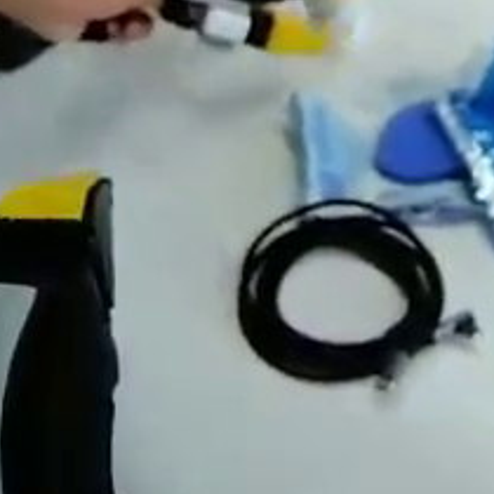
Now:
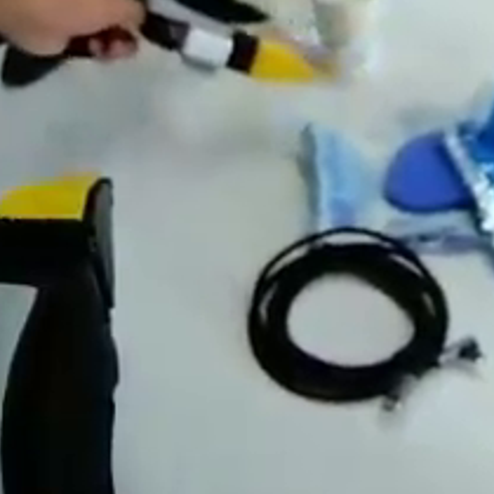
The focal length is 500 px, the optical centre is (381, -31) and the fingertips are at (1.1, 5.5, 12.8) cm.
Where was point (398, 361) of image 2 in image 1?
[391, 338]
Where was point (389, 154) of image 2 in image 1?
[379, 123]
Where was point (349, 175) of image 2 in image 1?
[338, 146]
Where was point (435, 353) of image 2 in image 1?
[430, 329]
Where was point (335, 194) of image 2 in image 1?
[323, 166]
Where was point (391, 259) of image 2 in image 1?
[383, 232]
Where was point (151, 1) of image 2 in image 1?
out of view
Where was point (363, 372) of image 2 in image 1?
[355, 351]
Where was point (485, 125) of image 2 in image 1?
[477, 92]
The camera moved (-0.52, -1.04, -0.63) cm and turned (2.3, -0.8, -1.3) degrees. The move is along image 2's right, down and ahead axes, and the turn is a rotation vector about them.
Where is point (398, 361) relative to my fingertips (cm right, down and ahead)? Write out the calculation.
In image 1: (391, 338)
Lens distortion: too large to triangulate
Estimated depth ≈ 19.4 cm
Right of the camera ≈ 0.8 cm
Down from the camera ≈ 19.7 cm
Offset = (right, down, depth) - fingertips = (0.8, 19.7, 19.4) - (1.1, 5.5, 12.8) = (-0.3, 14.2, 6.6) cm
Between the fingers? no
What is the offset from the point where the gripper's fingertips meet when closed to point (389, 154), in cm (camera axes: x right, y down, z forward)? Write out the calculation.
In image 1: (379, 123)
Lens distortion: small
Corrected for the turn = (379, 123) rotated by (-2.3, 0.8, 1.3) degrees = (382, 145)
Disparity in y = 145 - 154 = -9 px, too small to triangulate
Estimated depth ≈ 35.2 cm
Right of the camera ≈ 0.6 cm
Down from the camera ≈ 13.6 cm
Offset = (right, down, depth) - fingertips = (0.6, 13.6, 35.2) - (1.1, 5.5, 12.8) = (-0.5, 8.1, 22.4) cm
Between the fingers? no
